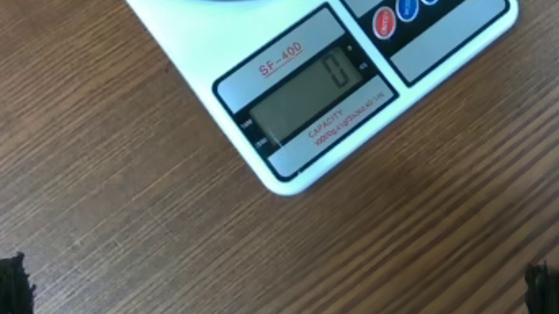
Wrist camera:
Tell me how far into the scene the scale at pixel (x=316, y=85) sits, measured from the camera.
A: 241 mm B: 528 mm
A
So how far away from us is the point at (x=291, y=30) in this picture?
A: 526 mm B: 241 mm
B
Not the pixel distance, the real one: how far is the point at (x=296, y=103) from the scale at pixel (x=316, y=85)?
12 mm
